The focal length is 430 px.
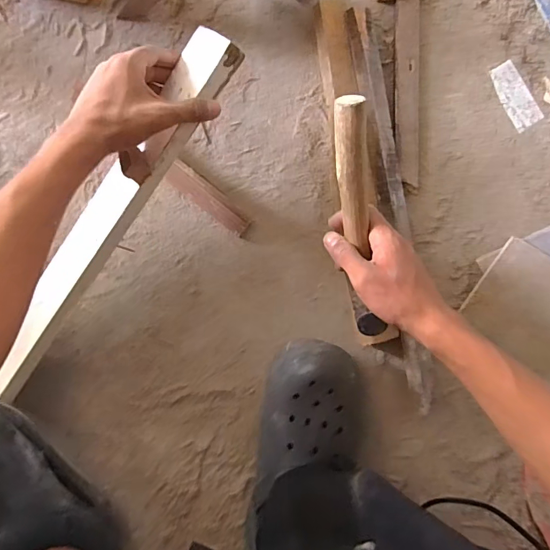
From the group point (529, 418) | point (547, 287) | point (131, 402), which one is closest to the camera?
point (529, 418)

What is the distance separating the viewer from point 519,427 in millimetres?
349

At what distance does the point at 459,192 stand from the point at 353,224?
0.742 ft

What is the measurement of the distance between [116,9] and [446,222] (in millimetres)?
506

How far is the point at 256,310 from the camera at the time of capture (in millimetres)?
554

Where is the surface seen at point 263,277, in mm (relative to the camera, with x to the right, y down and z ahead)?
(-14, 0, 551)

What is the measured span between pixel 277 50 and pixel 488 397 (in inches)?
17.90

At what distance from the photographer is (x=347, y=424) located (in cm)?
51.8

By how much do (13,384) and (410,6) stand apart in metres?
0.65

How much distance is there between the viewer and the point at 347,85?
19.53 inches

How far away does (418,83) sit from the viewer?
1.691 feet

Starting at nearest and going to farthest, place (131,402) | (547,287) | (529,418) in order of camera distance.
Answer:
(529,418), (547,287), (131,402)

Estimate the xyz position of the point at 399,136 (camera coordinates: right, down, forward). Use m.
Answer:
(0.159, -0.178, 0.521)

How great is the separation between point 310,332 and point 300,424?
10.7 cm

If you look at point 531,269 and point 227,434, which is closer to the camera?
point 531,269

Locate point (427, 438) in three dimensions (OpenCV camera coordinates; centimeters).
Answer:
(19.5, 20.3, 57.3)

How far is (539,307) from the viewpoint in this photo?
50.6 cm

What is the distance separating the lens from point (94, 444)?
0.57 m

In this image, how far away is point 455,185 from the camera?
53.5 centimetres

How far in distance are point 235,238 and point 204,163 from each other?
0.10 meters

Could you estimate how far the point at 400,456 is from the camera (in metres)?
0.57

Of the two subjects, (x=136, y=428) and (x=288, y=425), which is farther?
(x=136, y=428)
